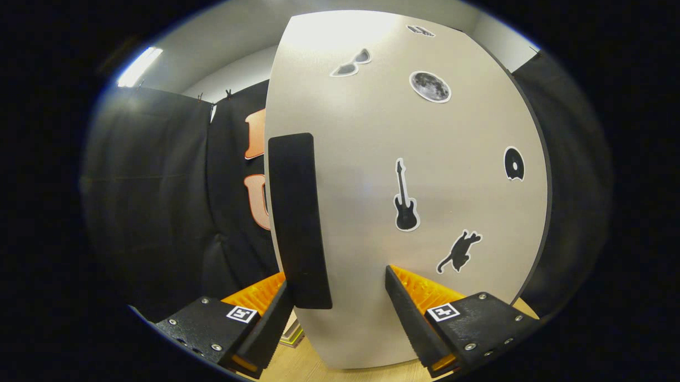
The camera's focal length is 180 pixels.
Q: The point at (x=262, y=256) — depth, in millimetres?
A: 869 millimetres
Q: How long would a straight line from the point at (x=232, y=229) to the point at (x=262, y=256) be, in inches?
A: 9.6 inches
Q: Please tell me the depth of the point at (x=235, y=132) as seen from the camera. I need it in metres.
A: 0.909 metres
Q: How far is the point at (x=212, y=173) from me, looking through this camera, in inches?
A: 35.6 inches
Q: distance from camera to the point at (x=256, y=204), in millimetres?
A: 861 millimetres
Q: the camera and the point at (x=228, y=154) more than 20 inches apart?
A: yes
